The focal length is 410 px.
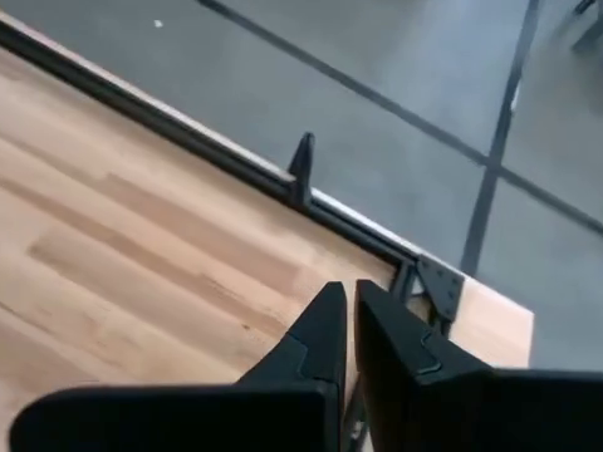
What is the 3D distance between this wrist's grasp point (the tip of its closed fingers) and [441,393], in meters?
0.059

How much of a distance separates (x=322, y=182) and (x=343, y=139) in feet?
0.856

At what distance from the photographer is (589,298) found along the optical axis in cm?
173.0

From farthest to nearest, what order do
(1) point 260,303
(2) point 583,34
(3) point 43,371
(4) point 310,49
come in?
(2) point 583,34 > (4) point 310,49 > (1) point 260,303 > (3) point 43,371

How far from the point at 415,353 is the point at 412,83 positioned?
2.208 m

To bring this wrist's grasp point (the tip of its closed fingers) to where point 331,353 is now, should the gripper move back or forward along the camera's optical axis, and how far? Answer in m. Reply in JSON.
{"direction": "back", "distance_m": 0.044}

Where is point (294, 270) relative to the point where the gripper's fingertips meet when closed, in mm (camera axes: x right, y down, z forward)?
(-19, 30, 333)

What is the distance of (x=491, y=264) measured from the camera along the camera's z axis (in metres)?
1.661

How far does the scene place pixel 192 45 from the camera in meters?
1.762

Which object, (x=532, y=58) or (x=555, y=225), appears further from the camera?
(x=532, y=58)

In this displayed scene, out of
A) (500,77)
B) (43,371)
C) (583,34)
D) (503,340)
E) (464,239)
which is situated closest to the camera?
(43,371)

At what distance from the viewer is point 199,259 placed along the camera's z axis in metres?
0.417

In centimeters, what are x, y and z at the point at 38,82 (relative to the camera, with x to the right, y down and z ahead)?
(-29.5, -16.1, 45.7)

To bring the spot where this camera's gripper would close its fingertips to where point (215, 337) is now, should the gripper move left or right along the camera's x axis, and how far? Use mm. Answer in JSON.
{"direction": "left", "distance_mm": 94}

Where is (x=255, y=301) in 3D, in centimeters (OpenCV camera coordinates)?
(-4.6, 7.7, 41.4)

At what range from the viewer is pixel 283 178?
0.474 metres

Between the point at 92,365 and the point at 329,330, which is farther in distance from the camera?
the point at 92,365

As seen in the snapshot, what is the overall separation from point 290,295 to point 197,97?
1.405 m

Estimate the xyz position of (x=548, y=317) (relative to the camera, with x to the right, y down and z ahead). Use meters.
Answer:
(0.997, 0.368, 1.620)

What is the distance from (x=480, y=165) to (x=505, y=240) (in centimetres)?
39.7

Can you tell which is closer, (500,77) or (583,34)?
(500,77)

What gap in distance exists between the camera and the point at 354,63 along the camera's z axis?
2.014 metres

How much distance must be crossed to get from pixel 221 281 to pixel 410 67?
2.034 metres

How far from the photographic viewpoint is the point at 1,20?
467 millimetres

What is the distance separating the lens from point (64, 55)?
0.470m

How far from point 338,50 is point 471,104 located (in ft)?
2.479

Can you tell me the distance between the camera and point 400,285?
1.477 feet
